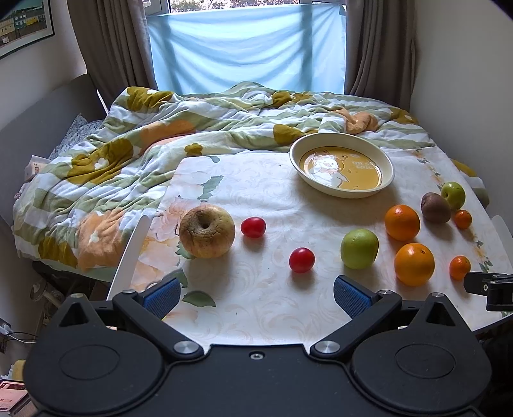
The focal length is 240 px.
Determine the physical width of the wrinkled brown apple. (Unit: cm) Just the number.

7.0

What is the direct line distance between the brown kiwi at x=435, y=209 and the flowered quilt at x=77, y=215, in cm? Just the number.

99.2

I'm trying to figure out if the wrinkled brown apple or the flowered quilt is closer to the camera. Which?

wrinkled brown apple

